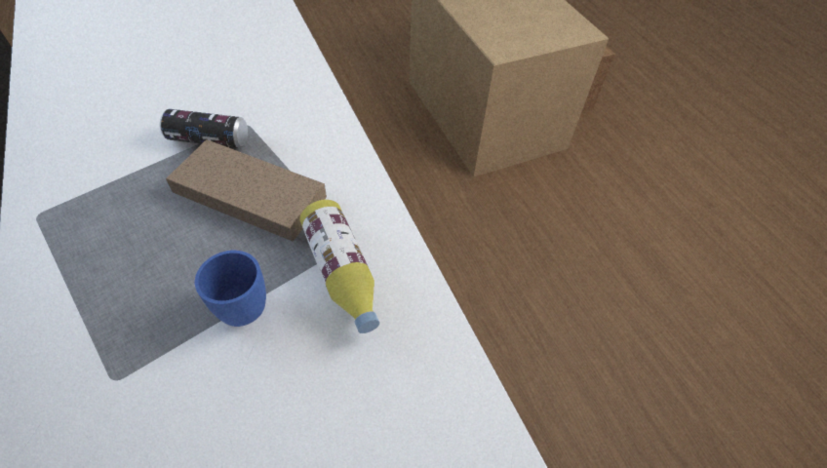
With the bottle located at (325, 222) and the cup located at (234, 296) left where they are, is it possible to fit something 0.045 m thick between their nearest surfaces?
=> Yes.
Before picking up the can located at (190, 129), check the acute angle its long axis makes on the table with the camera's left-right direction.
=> 8 degrees.
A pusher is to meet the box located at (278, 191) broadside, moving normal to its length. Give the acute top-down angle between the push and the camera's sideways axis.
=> 68 degrees.
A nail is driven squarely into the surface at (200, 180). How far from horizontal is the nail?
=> 90 degrees.
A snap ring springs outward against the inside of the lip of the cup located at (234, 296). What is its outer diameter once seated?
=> 0.071 m.
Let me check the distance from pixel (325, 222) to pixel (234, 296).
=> 0.160 m.
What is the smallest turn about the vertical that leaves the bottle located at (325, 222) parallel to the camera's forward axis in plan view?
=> 27 degrees.
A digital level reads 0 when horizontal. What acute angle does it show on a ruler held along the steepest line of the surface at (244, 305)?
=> 88 degrees.
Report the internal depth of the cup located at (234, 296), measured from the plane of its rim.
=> 0.068 m.
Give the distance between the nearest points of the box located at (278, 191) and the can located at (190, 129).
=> 0.005 m.
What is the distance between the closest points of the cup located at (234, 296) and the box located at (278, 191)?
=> 0.084 m.
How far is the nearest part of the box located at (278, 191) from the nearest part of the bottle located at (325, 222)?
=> 0.005 m.
